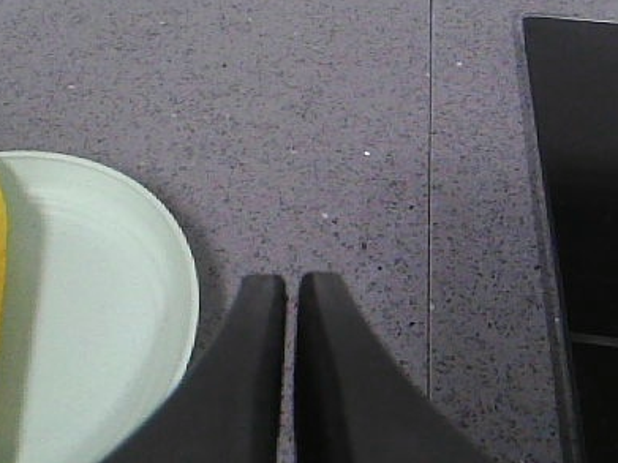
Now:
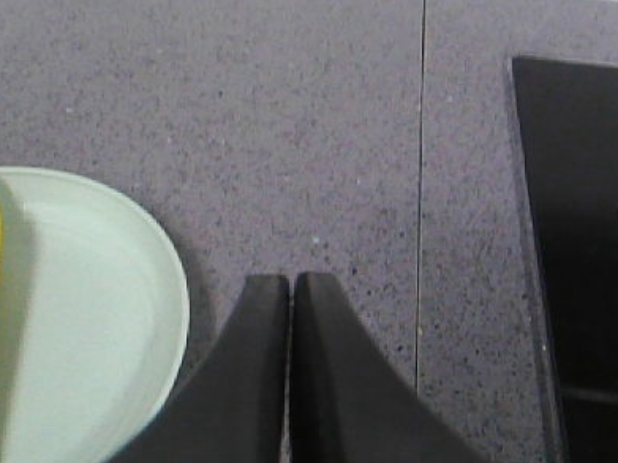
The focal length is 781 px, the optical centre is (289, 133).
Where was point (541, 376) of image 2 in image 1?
[554, 350]
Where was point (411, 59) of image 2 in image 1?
[419, 22]
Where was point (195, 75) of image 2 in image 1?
[198, 46]
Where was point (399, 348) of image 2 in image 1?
[410, 324]
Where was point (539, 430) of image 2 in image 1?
[553, 405]
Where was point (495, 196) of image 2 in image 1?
[506, 165]
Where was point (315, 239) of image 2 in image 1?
[324, 214]
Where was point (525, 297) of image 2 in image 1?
[537, 269]
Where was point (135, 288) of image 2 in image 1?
[144, 271]
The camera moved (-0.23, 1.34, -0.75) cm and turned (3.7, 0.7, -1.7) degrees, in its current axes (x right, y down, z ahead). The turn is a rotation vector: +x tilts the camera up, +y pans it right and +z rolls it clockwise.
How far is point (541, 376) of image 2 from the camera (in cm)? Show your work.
In image 1: (554, 350)
Lens distortion: small
Without the rotation = (554, 350) rotated by (-3.7, -0.7, 1.7) degrees = (541, 412)
Shift in y = 412 - 376 = 36 px
Pixels from centre = 412 - 133 = 279 px
Depth = (focal length * move down - pixels from centre * move ahead) / shift = (781 * 1.34 - 279 * (-0.75)) / 36 = (1046.54 - (-209.25)) / 36 = 1255.79 / 36 = 34.9 cm
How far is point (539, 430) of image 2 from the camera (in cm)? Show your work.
In image 1: (553, 405)
Lens distortion: small
Without the rotation = (553, 405) rotated by (-3.7, -0.7, 1.7) degrees = (540, 470)
Shift in y = 470 - 430 = 40 px
Pixels from centre = 470 - 133 = 337 px
Depth = (focal length * move down - pixels from centre * move ahead) / shift = (781 * 1.34 - 337 * (-0.75)) / 40 = (1046.54 - (-252.75)) / 40 = 1299.29 / 40 = 32.5 cm
